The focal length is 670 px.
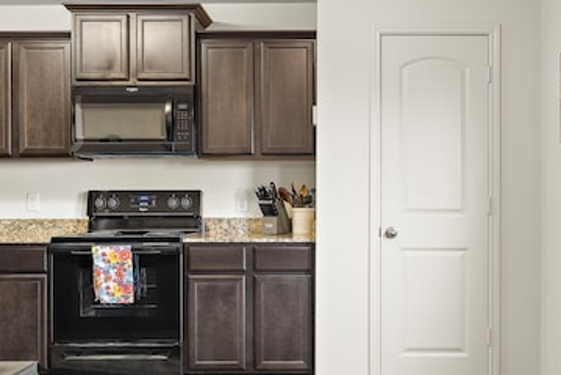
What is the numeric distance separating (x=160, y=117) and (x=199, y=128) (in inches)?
9.8

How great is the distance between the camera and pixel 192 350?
401 centimetres

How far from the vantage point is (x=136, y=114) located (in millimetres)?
4306

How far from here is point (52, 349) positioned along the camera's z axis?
13.3 ft

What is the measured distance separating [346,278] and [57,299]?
67.5 inches

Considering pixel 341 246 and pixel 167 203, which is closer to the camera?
pixel 341 246

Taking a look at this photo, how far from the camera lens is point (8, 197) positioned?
479cm

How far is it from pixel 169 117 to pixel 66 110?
2.31 ft

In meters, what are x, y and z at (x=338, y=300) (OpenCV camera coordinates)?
(0.34, 0.65, 3.81)

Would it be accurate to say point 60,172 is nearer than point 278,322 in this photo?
No

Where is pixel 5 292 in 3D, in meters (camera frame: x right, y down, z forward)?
(-1.65, 0.64, 4.16)

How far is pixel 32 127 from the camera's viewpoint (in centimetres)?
446

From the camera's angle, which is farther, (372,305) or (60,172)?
(60,172)

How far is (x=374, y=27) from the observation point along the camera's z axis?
12.6ft

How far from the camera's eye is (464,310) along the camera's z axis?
375 centimetres

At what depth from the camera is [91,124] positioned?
14.2 feet

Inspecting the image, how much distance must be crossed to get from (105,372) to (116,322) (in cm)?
30

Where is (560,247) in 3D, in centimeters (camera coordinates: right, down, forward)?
(147, 32, 339)

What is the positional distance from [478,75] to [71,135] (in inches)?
101

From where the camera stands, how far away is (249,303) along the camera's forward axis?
13.1 ft

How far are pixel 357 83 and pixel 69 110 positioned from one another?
188 cm
